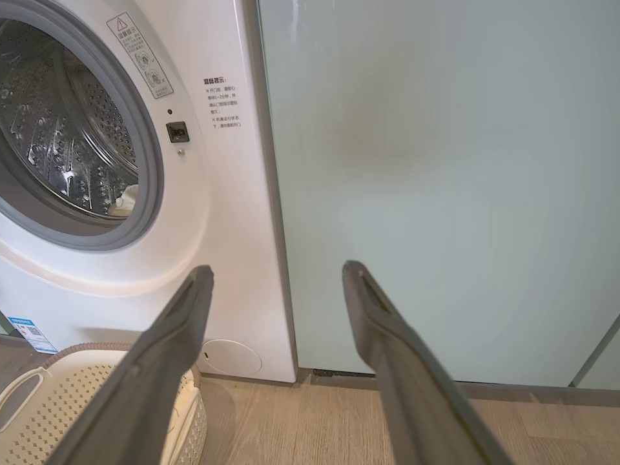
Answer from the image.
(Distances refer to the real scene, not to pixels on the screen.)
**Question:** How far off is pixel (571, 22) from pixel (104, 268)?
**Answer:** Somewhere around 621 mm.

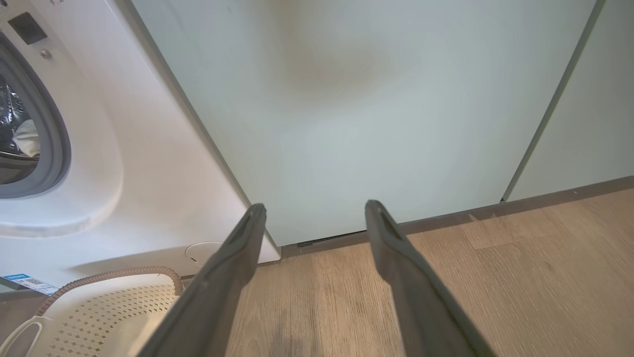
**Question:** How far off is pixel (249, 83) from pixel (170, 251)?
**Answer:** Somewhere around 362 mm.

